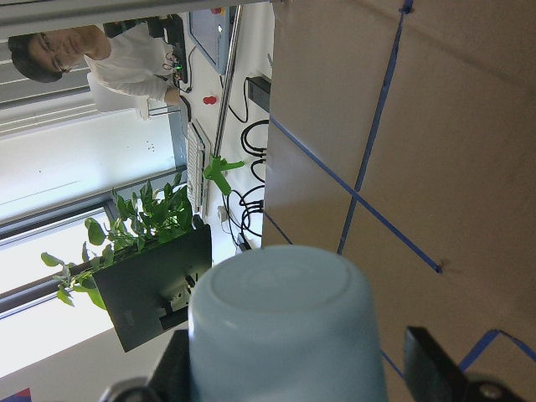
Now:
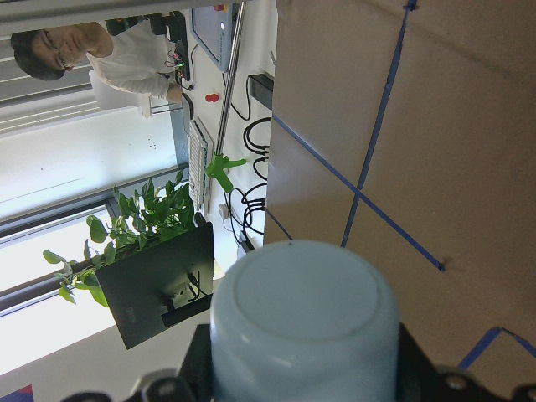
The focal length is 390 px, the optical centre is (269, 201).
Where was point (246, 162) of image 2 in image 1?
[244, 165]
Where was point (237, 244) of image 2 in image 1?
[235, 247]
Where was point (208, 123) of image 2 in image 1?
[206, 125]
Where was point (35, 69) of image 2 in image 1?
[32, 72]
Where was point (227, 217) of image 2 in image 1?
[225, 219]
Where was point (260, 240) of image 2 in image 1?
[258, 242]
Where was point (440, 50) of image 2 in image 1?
[436, 53]
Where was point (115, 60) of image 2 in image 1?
[113, 63]
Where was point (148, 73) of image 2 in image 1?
[146, 75]
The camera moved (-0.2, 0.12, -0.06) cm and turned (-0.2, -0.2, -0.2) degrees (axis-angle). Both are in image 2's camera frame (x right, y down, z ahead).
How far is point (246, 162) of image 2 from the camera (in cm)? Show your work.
Match in image 1: (244, 165)
Lens distortion: small
Without the rotation = (244, 165) rotated by (0.2, 0.2, 0.2) degrees = (245, 164)
Disparity in y = 164 − 162 = 2 px, too small to triangulate
Estimated depth ≈ 106.7 cm
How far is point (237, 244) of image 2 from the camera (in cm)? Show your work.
Match in image 1: (235, 247)
Lens distortion: small
Without the rotation = (235, 247) rotated by (0.2, 0.2, 0.2) degrees = (236, 245)
Disparity in x = 236 − 237 = -1 px, too small to triangulate
Estimated depth ≈ 133.3 cm
